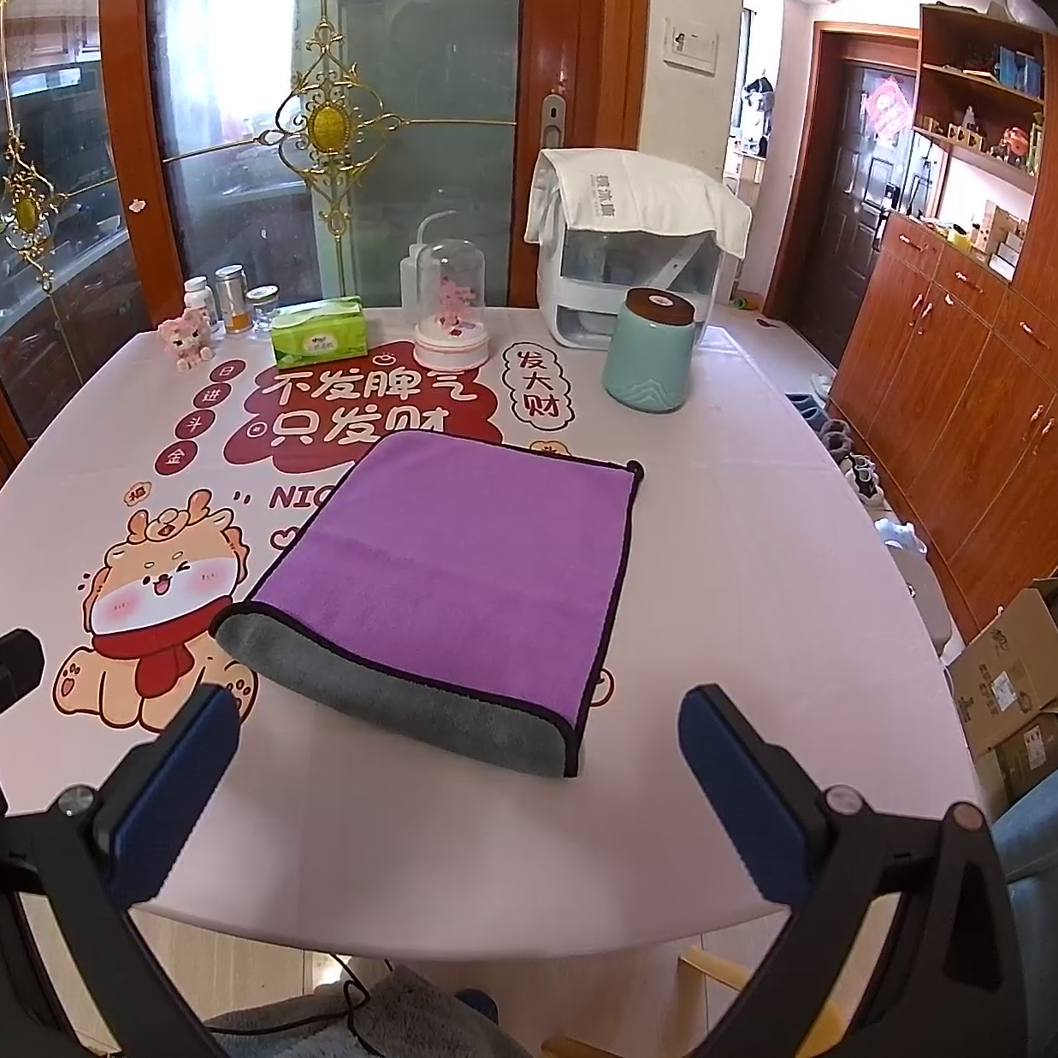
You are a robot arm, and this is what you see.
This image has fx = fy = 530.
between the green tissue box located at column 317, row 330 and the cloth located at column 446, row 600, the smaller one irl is the green tissue box.
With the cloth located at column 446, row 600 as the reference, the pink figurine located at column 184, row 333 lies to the left in the picture.
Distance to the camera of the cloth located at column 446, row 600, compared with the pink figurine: closer.
